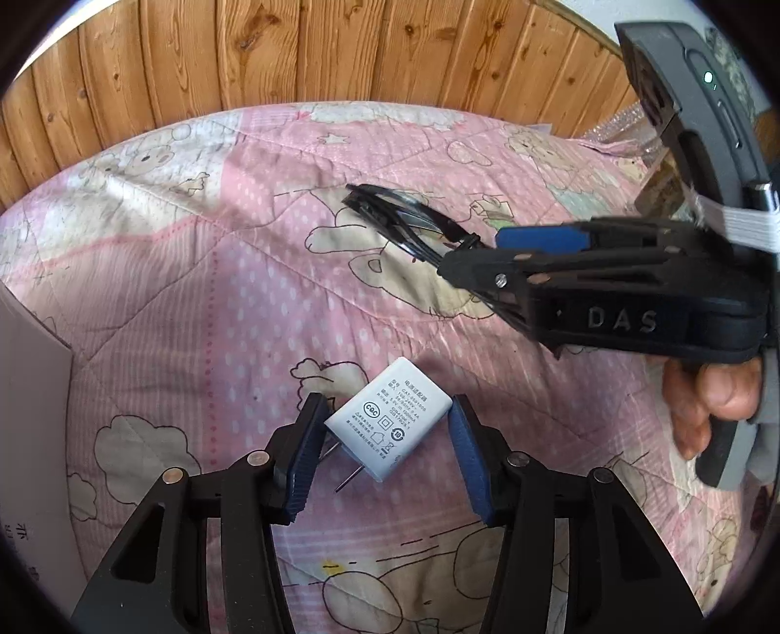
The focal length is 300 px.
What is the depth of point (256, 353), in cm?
12.8
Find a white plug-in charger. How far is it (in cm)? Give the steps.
Pixel: (388, 417)
Opposite edges: (348, 401), (406, 456)
Apparent size = √((406 - 348)² + (456 - 401)²) = 80 px
Real size ≈ 2.9 cm
Depth = focal length × real size / apparent size = 300 × 2.9 / 80 = 10.9 cm
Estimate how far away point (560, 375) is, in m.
0.15
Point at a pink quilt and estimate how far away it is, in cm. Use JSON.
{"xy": [212, 285], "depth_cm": 14.1}
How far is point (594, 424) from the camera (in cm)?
13.4
